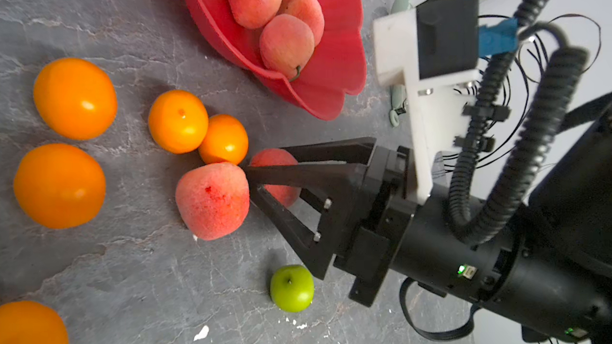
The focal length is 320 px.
Question: Depth estimate for the small green fruit at [290, 282], please. [inches]
Answer: 8.8

Question: How much is the width of the small green fruit at [290, 282] (inches)?
Answer: 1.2

